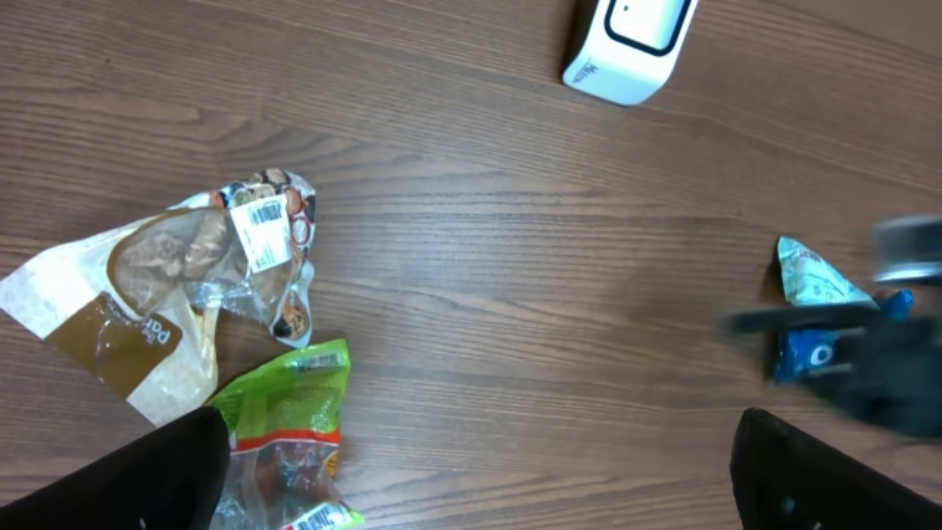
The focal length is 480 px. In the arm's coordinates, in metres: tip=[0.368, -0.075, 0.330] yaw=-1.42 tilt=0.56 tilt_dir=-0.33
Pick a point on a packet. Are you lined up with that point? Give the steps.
Packet: pixel (119, 295)
Where the gripper would land: (364, 317)
Gap right in the picture ≈ -0.172 m
Gap up in the picture ≈ 0.021 m
Picture right, in the arm's axes = (cos(yaw), sin(yaw)) = (cos(-1.42), sin(-1.42)) = (0.150, -0.989)
Picture up, in the arm's axes = (-sin(yaw), cos(yaw)) = (0.989, 0.150)
Move = gap right × picture right + gap up × picture up = -0.172 × (0.150, -0.989) + 0.021 × (0.989, 0.150) = (-0.005, 0.173) m
New position = tip + move = (0.368, -0.075) + (-0.005, 0.173) = (0.363, 0.098) m
Length of the move = √((-0.005)² + 0.173²) = 0.173 m
Lined up (within 0.02 m)? 0.173 ≥ 0.02, so no
